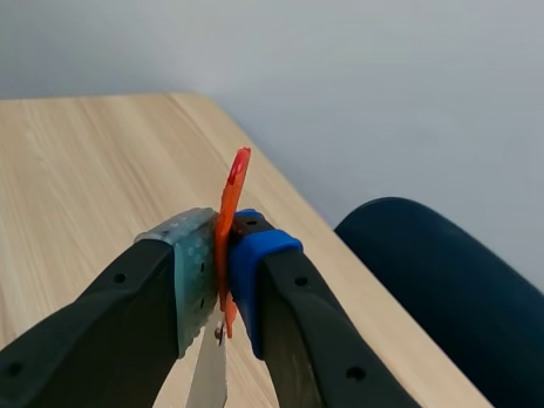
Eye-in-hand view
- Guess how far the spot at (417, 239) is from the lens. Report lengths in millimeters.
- Somewhere near 586 mm.
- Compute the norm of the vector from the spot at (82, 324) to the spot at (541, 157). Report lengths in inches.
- Straight line: 38.5 in.
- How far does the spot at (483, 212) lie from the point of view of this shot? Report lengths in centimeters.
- Somewhere near 96.5 cm.
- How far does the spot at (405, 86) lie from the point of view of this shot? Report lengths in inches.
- Approximately 31.4 in.
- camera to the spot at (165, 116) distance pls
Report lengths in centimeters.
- Estimated at 72.6 cm.
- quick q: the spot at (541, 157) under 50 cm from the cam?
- No
